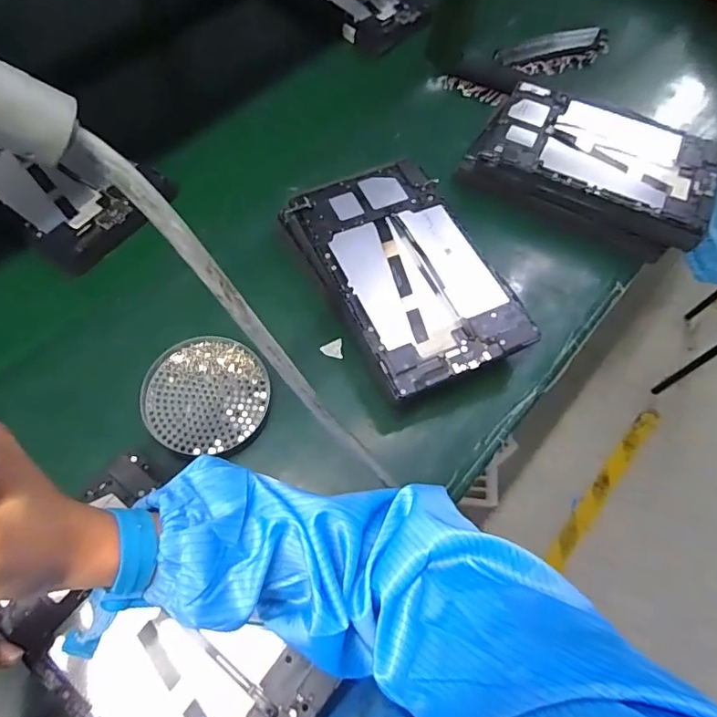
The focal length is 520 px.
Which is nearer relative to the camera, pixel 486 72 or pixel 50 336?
pixel 50 336

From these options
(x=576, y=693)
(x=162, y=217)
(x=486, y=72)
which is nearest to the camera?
(x=162, y=217)

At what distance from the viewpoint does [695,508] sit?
1.257 metres

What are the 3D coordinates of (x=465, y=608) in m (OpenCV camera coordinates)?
(0.058, 0.140, 0.295)

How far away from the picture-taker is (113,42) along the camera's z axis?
2.522 ft

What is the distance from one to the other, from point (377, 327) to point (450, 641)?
0.263 m

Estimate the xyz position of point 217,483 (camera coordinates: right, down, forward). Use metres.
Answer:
(-0.087, 0.077, 0.308)

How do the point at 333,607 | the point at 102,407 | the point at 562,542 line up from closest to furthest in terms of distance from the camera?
the point at 333,607
the point at 102,407
the point at 562,542

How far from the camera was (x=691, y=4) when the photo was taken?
32.78 inches

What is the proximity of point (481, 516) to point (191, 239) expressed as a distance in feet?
3.803

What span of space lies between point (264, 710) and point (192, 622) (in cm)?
13.7

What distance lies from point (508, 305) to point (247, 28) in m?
0.605

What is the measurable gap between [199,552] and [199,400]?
0.212m

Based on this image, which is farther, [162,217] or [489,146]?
[489,146]

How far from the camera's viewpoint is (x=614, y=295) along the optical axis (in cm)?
57.9

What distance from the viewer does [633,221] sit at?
22.75 inches

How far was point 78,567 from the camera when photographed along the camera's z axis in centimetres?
24.7

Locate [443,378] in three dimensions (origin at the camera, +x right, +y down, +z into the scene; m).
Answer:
(0.072, 0.017, 0.457)

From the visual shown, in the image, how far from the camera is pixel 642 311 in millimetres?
1481

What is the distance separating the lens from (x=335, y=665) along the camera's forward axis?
0.322 m

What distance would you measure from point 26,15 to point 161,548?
0.969m

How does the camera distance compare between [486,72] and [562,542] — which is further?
[562,542]

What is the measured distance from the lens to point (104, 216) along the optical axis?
534mm
